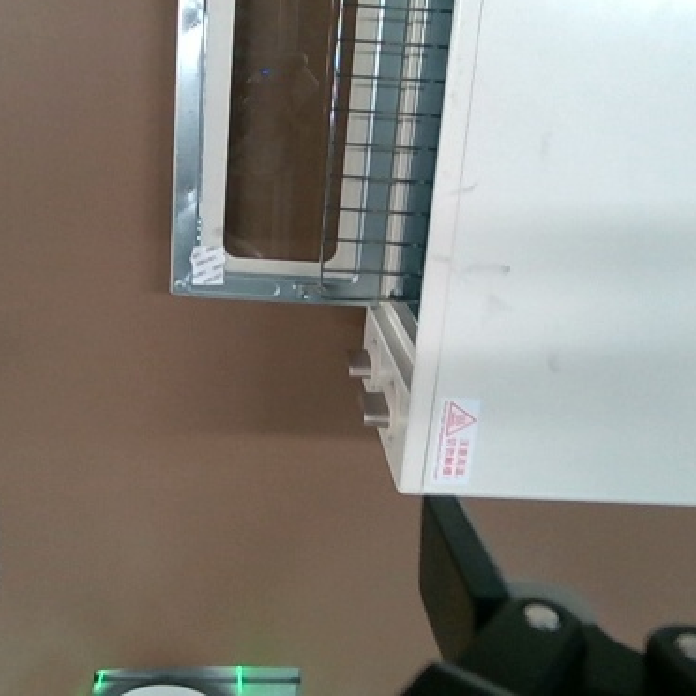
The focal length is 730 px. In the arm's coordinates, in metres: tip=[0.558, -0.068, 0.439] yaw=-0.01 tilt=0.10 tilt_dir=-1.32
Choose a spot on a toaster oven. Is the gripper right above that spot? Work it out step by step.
Toaster oven: at (616, 154)
Where the gripper would land: (242, 189)
Offset right in the image ≈ 0.198 m
Offset up in the image ≈ 0.045 m
Image right, in the arm's axes = (cos(yaw), sin(yaw)) = (cos(-0.01), sin(-0.01)) = (1.000, -0.010)
Image up, in the arm's axes = (-sin(yaw), cos(yaw)) = (0.010, 1.000)
Move = offset right × image right + offset up × image up = 0.198 × (1.000, -0.010) + 0.045 × (0.010, 1.000) = (0.198, 0.043) m
New position = tip + move = (0.558, -0.068) + (0.198, 0.043) = (0.756, -0.025) m
Length of the move = √(0.198² + 0.043²) = 0.203 m
Lined up (within 0.02 m)? 0.203 ≥ 0.02, so no
